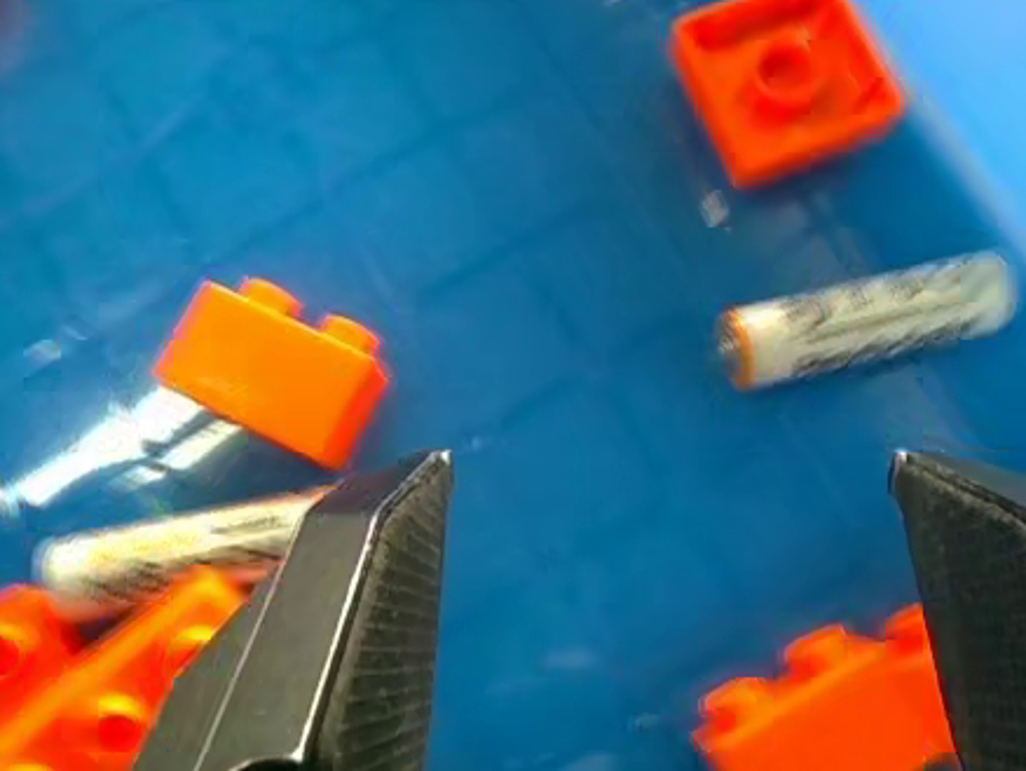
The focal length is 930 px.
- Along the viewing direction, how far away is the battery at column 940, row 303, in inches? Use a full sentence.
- The camera sees the battery at column 940, row 303 at a depth of 5.7 inches.
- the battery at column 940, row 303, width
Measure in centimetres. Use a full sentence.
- The battery at column 940, row 303 is approximately 1.3 centimetres in width.
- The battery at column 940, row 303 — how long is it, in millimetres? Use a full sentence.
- The span of the battery at column 940, row 303 along its longest direction is 48 millimetres.
